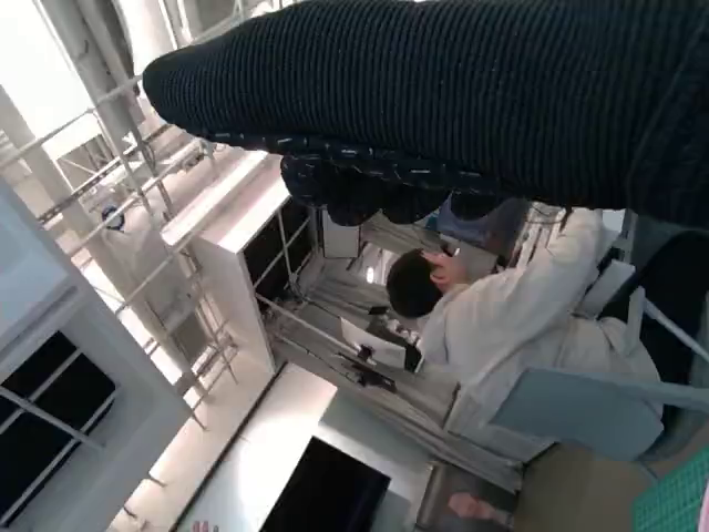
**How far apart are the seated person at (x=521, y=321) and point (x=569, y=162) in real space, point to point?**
107.5 centimeters

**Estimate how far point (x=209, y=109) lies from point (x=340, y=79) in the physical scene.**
2.9 centimeters

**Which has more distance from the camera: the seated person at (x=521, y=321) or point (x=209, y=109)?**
the seated person at (x=521, y=321)

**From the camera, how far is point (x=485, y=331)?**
111.5 centimeters

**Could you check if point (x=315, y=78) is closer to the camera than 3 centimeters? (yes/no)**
no

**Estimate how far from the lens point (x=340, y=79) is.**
7.4 centimeters

